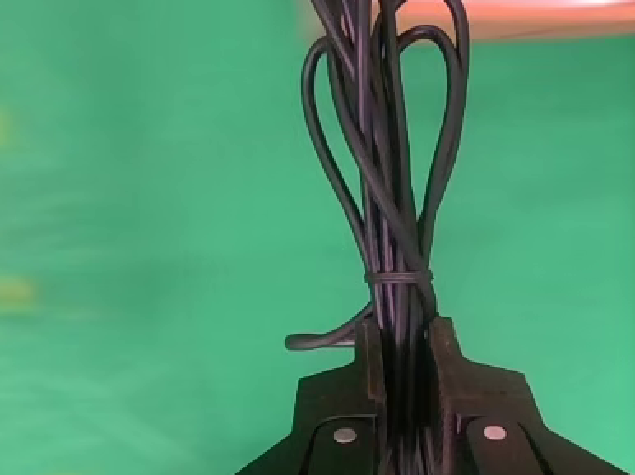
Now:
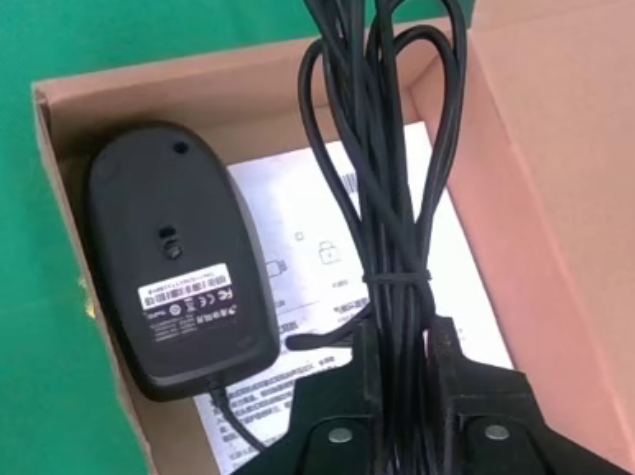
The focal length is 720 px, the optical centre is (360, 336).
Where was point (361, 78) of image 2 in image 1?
moved
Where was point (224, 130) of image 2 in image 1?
out of view
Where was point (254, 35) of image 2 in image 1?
out of view
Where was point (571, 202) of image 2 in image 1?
out of view
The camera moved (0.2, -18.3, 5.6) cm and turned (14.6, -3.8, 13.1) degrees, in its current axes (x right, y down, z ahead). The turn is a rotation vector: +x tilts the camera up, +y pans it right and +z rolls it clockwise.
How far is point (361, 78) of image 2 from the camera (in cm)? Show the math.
Same point in image 1: it moved, so can't triangulate
Depth: about 13.6 cm
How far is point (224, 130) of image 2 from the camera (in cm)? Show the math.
Same point in image 1: out of view, so can't triangulate
Depth: about 31.2 cm
